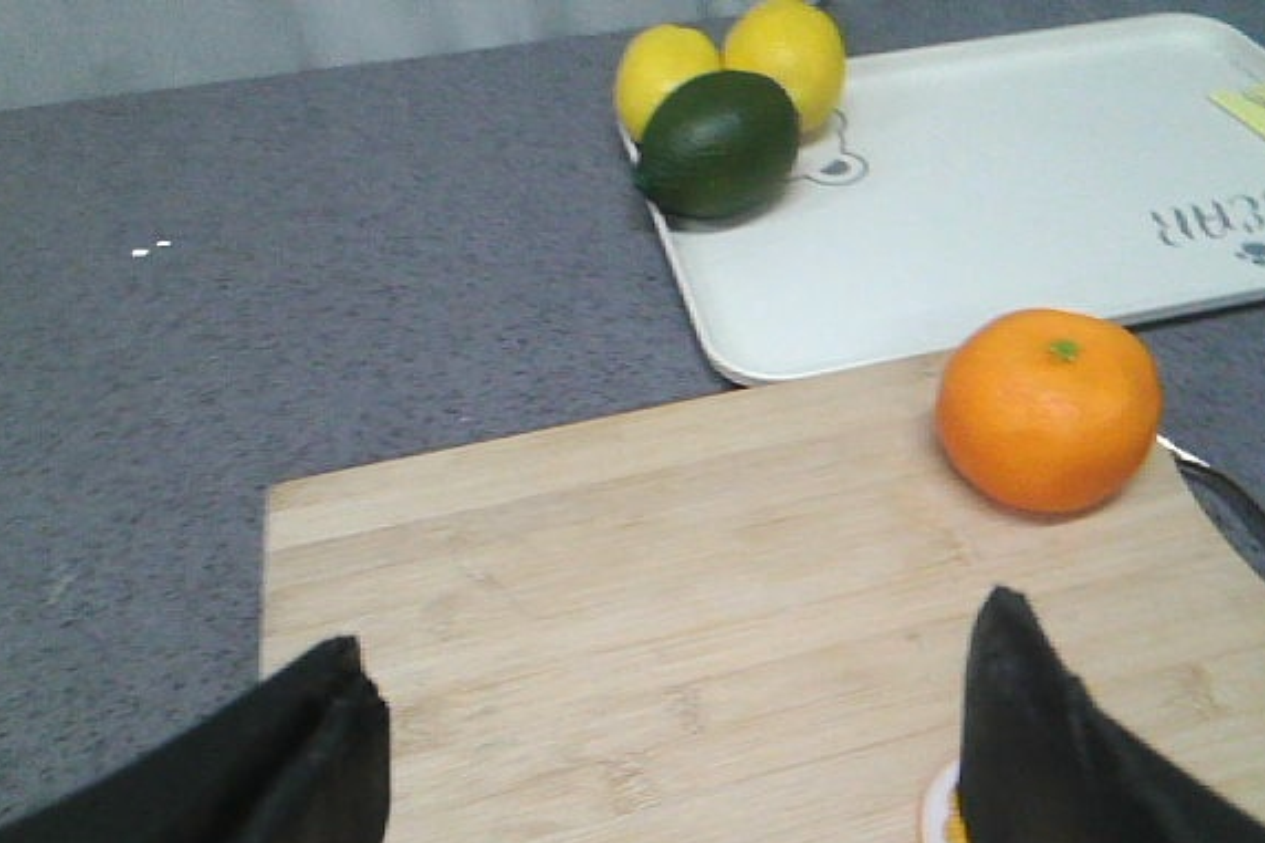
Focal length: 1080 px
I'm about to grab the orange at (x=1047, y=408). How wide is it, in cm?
7.3 cm
